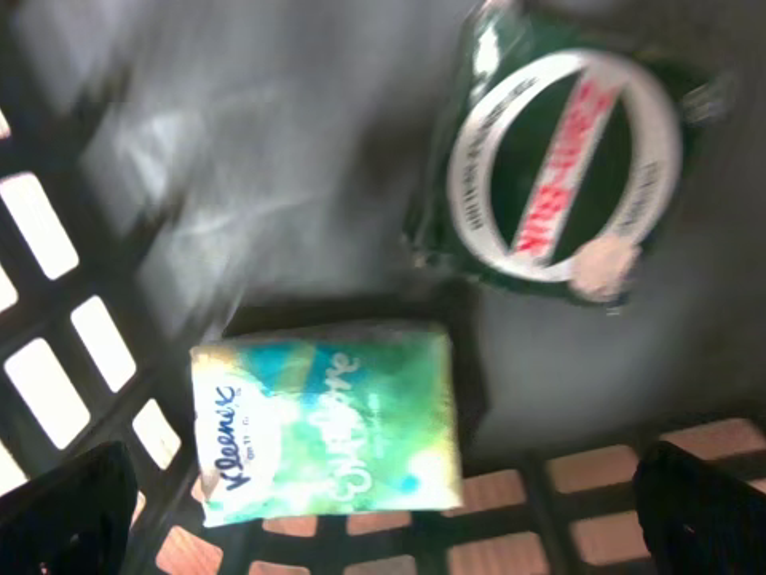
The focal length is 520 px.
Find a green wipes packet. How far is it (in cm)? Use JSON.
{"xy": [324, 409], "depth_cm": 14.0}
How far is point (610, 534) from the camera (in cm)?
14.1
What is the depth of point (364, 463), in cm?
14.2
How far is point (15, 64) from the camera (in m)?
0.128
